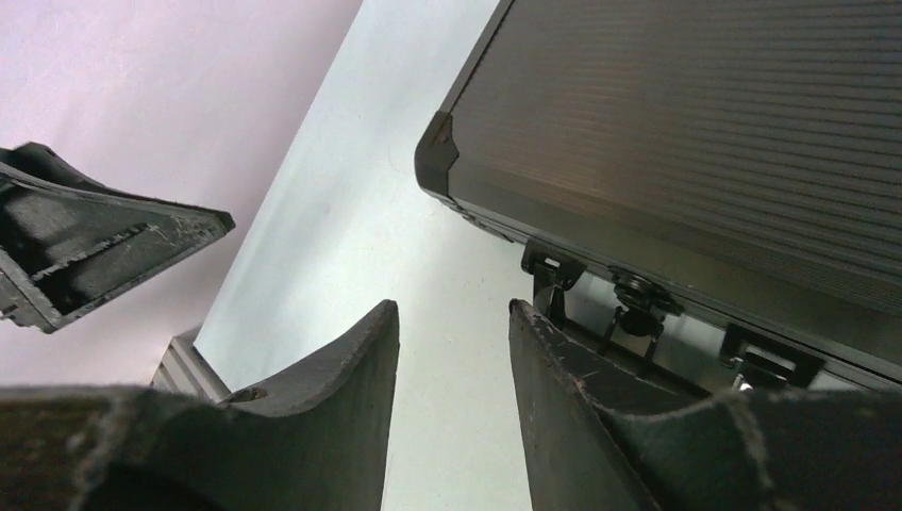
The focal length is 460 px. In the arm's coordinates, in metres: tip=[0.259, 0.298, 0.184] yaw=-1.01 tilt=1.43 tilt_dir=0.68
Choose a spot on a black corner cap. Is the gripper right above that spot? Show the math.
Black corner cap: at (436, 154)
Going straight down, the gripper lands at: (551, 357)
Error right in the image ≈ -0.060 m
Error up in the image ≈ 0.137 m
Image right, in the arm's axes = (cos(yaw), sin(yaw)) = (cos(-1.01), sin(-1.01)) = (0.532, -0.847)
Image up, in the arm's axes = (-sin(yaw), cos(yaw)) = (0.847, 0.532)
Move = error right × image right + error up × image up = -0.060 × (0.532, -0.847) + 0.137 × (0.847, 0.532) = (0.084, 0.124) m
Target = tip + move = (0.259, 0.298) + (0.084, 0.124) = (0.343, 0.422) m
Length of the move = √(0.084² + 0.124²) = 0.150 m
Lined up (within 0.02 m)? 0.150 ≥ 0.02, so no
